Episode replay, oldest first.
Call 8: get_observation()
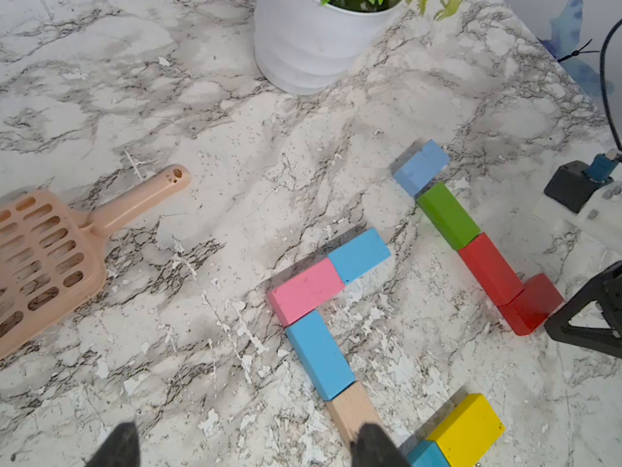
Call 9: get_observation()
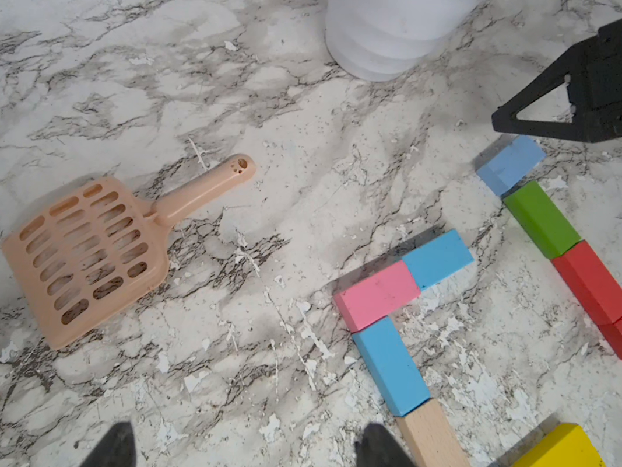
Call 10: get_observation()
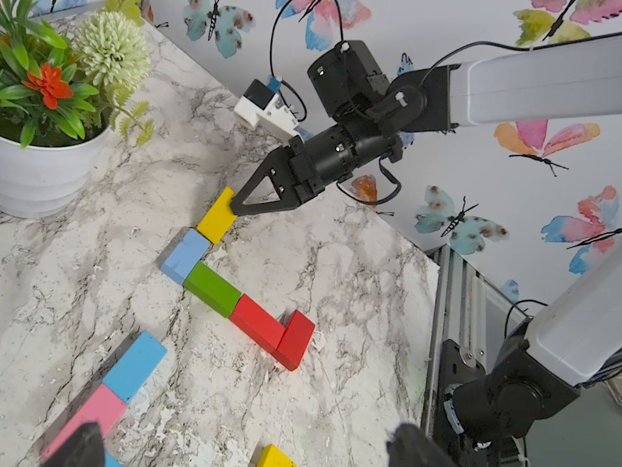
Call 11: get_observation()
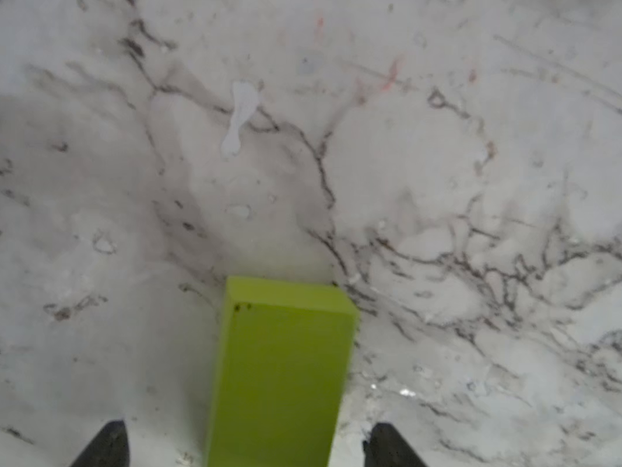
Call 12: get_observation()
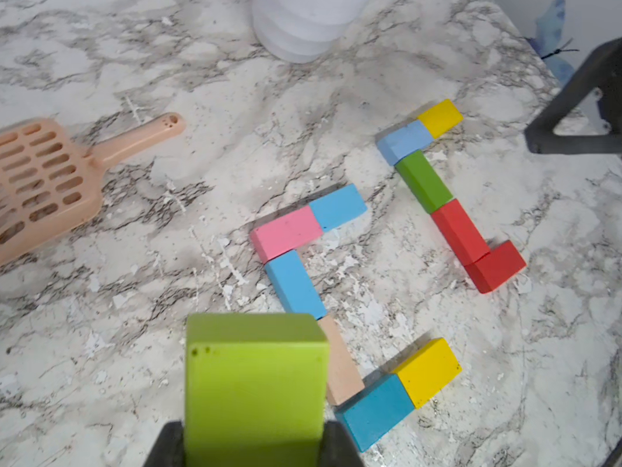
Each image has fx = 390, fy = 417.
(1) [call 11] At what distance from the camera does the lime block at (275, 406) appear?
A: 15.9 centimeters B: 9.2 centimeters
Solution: B
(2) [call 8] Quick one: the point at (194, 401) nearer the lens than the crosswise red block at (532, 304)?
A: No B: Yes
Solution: B
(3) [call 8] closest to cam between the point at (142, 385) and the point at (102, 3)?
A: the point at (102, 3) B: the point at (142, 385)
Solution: B
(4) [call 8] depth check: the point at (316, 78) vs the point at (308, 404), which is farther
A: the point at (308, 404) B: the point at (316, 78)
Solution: B
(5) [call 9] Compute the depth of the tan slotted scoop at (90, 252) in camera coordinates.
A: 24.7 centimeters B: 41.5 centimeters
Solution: A
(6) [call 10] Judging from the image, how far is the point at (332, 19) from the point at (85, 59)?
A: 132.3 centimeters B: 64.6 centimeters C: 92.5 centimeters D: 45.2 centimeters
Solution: D
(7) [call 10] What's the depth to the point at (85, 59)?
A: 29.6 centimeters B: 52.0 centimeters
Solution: A
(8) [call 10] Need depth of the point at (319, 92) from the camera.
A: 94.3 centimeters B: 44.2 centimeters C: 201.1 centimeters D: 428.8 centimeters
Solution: B
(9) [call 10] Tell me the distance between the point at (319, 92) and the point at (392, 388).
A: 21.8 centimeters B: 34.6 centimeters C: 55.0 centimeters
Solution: B
